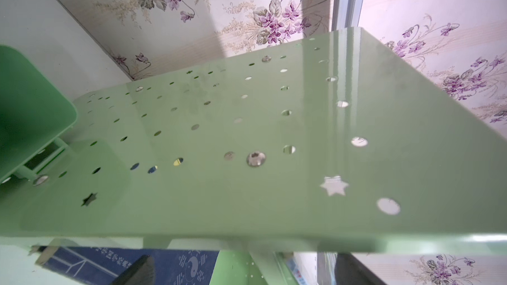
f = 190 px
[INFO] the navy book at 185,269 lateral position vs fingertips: 6.6 cm left
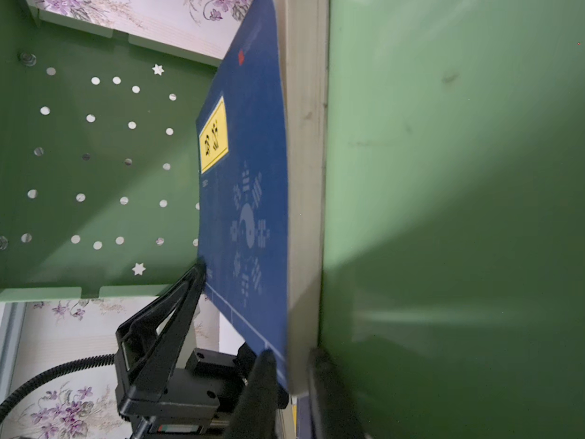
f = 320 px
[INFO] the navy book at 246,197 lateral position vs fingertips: 1.7 cm left
